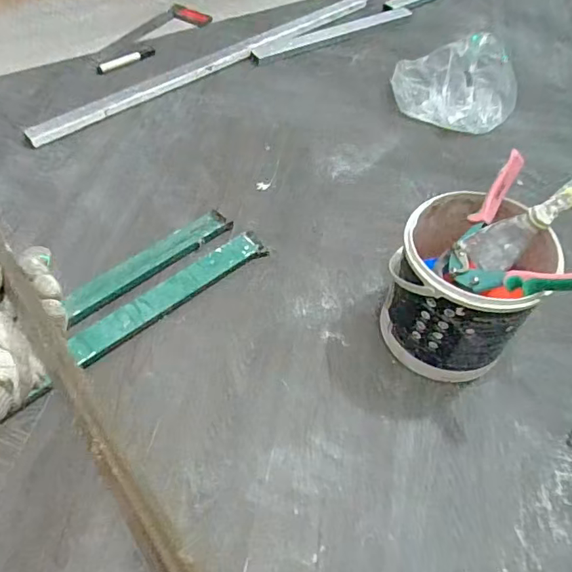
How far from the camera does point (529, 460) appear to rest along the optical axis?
64.1cm

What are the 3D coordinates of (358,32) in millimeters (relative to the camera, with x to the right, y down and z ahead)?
(179, -628, 1260)

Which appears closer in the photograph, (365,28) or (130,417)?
(130,417)

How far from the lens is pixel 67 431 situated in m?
0.62

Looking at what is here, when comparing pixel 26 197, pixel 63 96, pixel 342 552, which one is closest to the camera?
pixel 342 552

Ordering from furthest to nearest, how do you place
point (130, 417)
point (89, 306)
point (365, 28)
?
point (365, 28) → point (89, 306) → point (130, 417)

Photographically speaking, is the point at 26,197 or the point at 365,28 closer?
the point at 26,197

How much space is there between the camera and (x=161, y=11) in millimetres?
1316

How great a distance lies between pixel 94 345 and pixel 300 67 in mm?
806

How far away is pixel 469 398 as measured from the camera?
0.68 m

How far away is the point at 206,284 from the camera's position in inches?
30.18

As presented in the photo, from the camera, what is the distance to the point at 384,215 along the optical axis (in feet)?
2.92

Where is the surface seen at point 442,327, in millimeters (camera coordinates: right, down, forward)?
(187, 50, 609)

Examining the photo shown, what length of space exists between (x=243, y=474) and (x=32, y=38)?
1.19 m

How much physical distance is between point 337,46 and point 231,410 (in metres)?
0.94

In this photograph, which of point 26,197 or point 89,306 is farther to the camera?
point 26,197

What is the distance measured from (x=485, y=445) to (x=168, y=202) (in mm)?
611

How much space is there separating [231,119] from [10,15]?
2.442 feet

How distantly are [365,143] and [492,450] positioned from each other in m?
0.63

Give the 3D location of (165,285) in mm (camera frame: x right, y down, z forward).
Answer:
(-178, 0, 752)

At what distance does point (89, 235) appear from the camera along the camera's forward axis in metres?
0.82

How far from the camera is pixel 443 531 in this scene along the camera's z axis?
583 millimetres

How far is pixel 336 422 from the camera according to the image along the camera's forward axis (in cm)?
65.6
